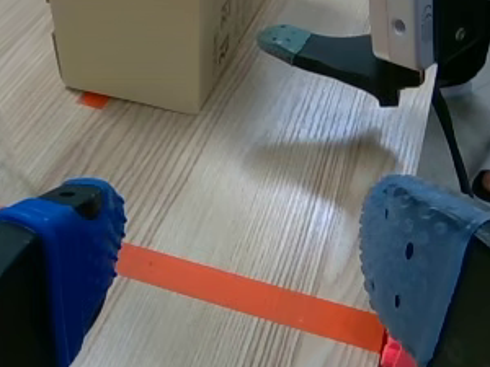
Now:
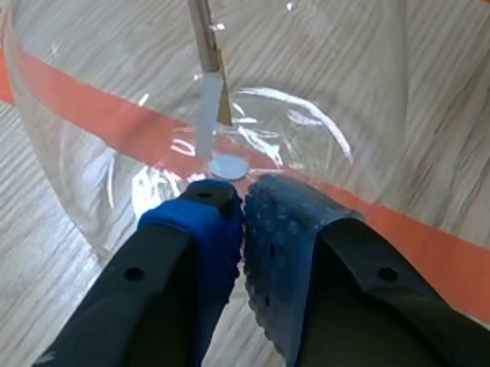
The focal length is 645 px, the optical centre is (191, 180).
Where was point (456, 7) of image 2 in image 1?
[75, 110]
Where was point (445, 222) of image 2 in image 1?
hidden
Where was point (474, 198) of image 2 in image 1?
hidden
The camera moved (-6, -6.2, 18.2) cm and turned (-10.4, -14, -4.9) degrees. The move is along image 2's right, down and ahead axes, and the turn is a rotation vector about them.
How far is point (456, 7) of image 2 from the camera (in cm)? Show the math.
Same point in image 1: (75, 110)
Lens distortion: small
Corrected for the turn = (75, 110) rotated by (10.4, 14, 4.9) degrees = (244, -14)
Disparity in x = 244 - 456 = -212 px
Pixels from centre = 244 - 191 = 53 px
Depth = (focal length * move right - pixels from centre * move ahead) / disparity = (645 * (-6) - 53 * 18.2) / (-212) = (-3870 - 964.6) / (-212) = -4834.6 / (-212) = 22.8 cm
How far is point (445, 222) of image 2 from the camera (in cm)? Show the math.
Same point in image 1: hidden, so can't triangulate
Estimated depth ≈ 17.7 cm
